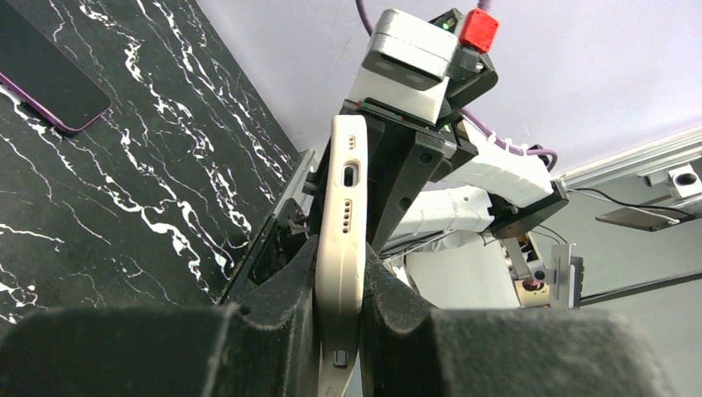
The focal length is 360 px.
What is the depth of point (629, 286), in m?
2.59
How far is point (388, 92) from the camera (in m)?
0.23
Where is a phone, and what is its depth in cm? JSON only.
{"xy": [344, 215], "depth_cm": 9.7}
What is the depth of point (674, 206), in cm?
63.9
